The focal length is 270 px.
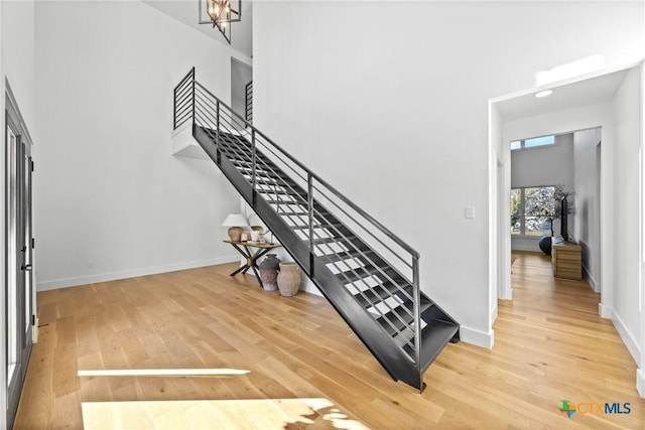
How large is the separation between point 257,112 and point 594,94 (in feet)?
14.8

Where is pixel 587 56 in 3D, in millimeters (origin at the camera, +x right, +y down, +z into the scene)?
(2074, -1240, 2109)

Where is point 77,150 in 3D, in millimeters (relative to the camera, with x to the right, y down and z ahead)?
(-4133, -1086, 4531)

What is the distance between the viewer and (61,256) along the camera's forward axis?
4.38 m

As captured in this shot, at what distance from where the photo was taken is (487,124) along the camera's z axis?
8.16 ft

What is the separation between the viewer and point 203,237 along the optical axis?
6145 mm

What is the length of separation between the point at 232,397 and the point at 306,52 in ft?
14.2

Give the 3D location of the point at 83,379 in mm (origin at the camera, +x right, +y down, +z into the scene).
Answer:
(-1835, 1259, 2062)

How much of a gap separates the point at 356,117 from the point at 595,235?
4.11 metres

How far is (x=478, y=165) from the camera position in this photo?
255 centimetres

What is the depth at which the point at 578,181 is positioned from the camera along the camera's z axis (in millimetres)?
5344

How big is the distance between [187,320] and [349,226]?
7.38 ft

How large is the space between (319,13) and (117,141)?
419 cm

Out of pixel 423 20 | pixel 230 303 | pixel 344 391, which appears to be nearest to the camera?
pixel 344 391

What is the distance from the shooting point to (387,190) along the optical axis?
3148 millimetres

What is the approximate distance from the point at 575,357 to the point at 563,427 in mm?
1012

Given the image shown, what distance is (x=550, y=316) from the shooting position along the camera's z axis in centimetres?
313

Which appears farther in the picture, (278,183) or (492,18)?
(278,183)

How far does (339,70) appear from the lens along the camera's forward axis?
3.64 meters

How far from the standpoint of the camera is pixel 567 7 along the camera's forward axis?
2.16 metres

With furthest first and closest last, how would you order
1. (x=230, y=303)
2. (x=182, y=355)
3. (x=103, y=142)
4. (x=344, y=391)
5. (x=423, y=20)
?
(x=103, y=142) → (x=230, y=303) → (x=423, y=20) → (x=182, y=355) → (x=344, y=391)

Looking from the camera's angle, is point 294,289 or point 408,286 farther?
point 294,289

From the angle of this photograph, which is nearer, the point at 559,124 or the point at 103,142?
the point at 559,124
